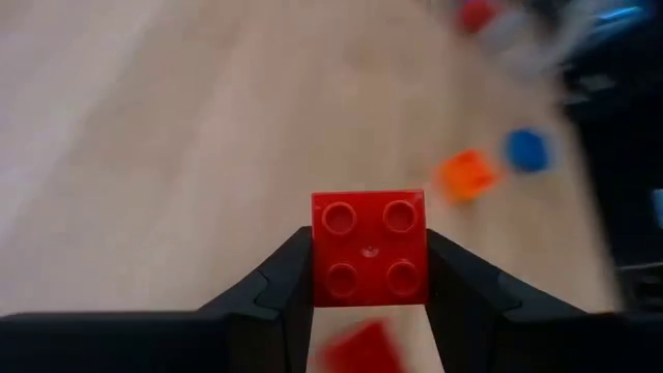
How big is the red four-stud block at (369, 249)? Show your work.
Physical size ≈ 3.1 cm
Opposite edges: (368, 191), (370, 306)
Size in pixels = √((370 - 368)² + (306 - 191)²) = 115 px
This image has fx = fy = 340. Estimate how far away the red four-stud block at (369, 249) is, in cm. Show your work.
Distance from the camera = focal length × physical size / size in pixels = 340 × 3.1 / 115 = 9.2 cm
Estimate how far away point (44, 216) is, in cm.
13.7
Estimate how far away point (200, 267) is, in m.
0.16
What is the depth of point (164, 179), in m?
0.16
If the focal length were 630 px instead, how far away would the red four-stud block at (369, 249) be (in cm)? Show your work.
Distance from the camera = focal length × physical size / size in pixels = 630 × 3.1 / 115 = 17.0 cm
